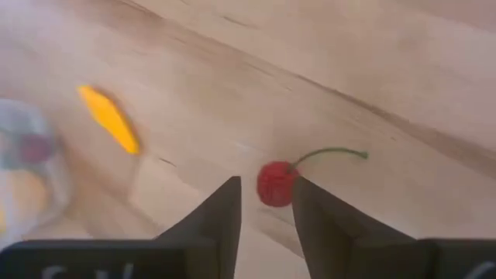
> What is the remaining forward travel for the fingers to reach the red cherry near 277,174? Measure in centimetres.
That'd be 2.7cm.
